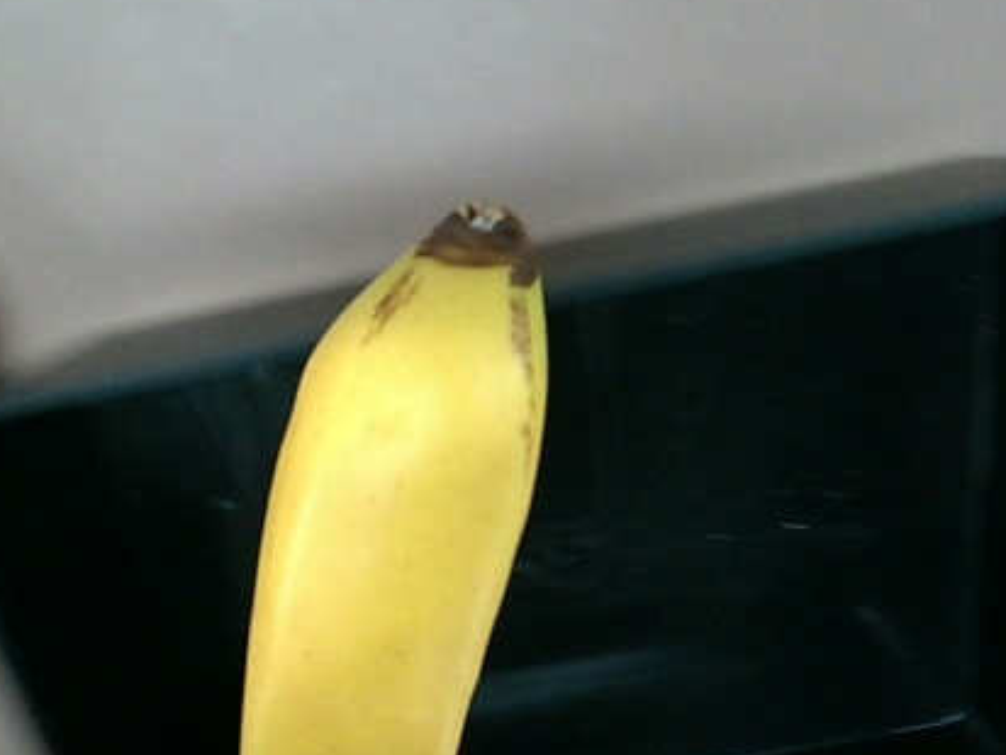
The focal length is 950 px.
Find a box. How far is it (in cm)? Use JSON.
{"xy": [824, 702], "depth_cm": 37.1}
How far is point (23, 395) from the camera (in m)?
0.227
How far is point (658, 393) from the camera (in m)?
0.318
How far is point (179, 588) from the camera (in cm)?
35.1
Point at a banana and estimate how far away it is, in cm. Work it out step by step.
Pixel: (403, 483)
Endpoints: (253, 612), (480, 657)
Size in the image = sqrt((480 - 253)^2 + (657 - 612)^2) = 231 px
Actual size ≈ 3.1 cm
Distance from the camera = focal length * actual size / size in the image = 950 * 3.1 / 231 = 12.7 cm
